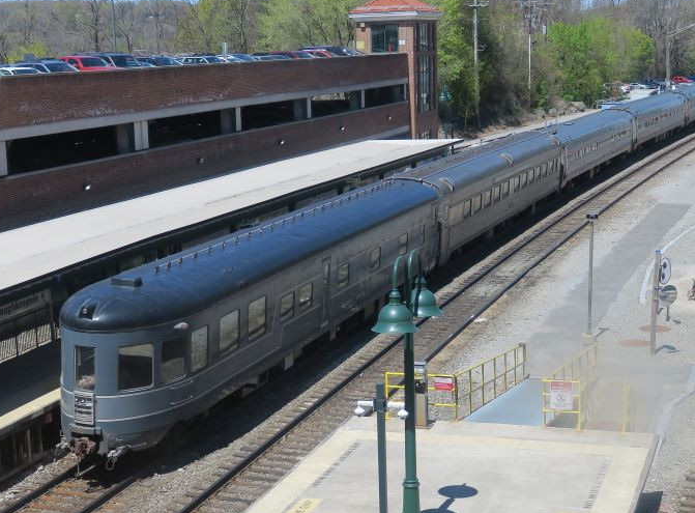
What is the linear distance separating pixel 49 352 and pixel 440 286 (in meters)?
11.8

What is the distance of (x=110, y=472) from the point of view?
17861 millimetres

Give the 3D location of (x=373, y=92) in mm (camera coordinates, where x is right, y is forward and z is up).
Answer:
(1308, 54767, 8202)

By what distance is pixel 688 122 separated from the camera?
67509 mm

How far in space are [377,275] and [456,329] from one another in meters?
2.34

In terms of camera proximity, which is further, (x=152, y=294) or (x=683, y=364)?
(x=683, y=364)

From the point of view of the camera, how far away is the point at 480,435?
1789cm

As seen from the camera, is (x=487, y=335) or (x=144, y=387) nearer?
(x=144, y=387)

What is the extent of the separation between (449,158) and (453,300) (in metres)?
7.57

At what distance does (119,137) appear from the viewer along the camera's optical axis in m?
32.8

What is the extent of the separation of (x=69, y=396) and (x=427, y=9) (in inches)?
1745

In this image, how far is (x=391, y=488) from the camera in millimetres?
15762

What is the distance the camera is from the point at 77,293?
18060mm

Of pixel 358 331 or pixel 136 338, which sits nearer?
pixel 136 338

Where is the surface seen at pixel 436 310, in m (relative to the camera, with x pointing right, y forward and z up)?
(1.11, 13.48, -0.67)

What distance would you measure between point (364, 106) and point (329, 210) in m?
28.6

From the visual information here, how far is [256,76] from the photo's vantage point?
40375mm

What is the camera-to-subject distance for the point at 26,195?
89.7 feet

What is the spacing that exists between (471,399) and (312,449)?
12.1ft

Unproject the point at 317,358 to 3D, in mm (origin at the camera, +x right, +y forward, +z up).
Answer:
(-665, 23982, -2248)

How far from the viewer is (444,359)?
78.7 ft
